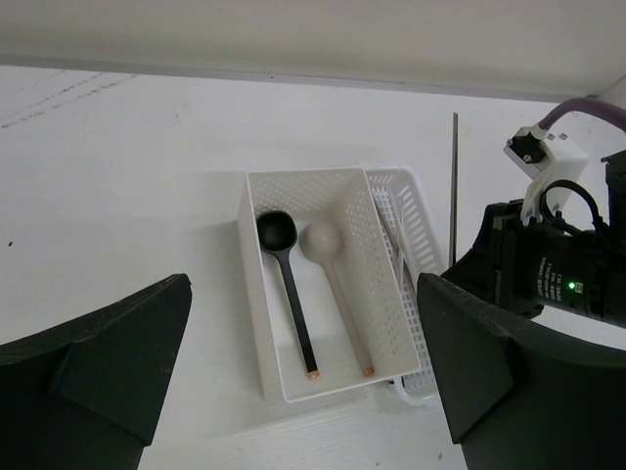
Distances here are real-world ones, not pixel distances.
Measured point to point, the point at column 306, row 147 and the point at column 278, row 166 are 51mm apart.
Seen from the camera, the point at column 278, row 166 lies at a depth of 477mm.
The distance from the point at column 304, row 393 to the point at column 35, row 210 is 325mm.
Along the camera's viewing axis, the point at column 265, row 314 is 320mm out.
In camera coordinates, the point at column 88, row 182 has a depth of 405mm.
